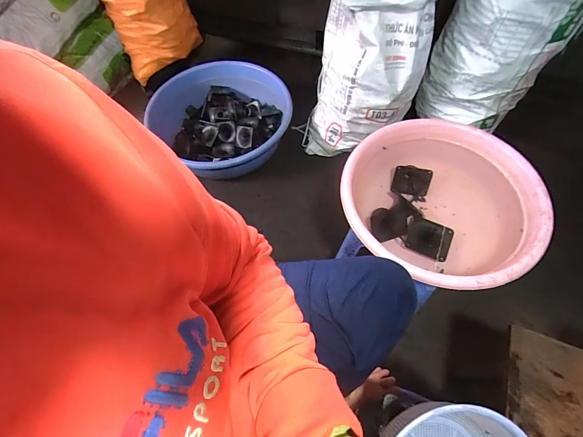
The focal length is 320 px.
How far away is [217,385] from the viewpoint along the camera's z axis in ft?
0.663

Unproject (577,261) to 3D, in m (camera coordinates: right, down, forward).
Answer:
(1.228, 0.184, 1.360)

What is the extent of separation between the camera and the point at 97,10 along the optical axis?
5.189ft

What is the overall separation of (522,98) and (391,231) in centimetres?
100.5

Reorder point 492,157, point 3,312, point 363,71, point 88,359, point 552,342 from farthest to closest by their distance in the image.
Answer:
point 363,71, point 492,157, point 552,342, point 88,359, point 3,312

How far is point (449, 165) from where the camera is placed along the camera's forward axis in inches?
31.54

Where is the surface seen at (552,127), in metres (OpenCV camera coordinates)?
(1.069, -0.374, 1.297)

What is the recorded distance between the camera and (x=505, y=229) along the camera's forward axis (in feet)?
2.328

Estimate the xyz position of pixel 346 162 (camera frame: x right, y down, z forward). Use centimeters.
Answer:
(13.0, -13.2, 74.7)

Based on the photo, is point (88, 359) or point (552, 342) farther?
point (552, 342)

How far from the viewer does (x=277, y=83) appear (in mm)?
1521

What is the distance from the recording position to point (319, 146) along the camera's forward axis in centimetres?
150.0

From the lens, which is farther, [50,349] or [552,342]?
[552,342]

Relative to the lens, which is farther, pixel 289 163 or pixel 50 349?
pixel 289 163

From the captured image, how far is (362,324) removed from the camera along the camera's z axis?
447 millimetres

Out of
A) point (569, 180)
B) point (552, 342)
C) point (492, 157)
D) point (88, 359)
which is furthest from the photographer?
point (569, 180)

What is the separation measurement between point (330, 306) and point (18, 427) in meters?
0.364

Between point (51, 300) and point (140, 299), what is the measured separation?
0.145 ft

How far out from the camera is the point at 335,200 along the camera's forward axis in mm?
1437

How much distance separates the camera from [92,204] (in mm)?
150

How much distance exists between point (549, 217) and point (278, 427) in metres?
0.713

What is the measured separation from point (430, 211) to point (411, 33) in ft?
2.104

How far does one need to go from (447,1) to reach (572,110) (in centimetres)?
65.9
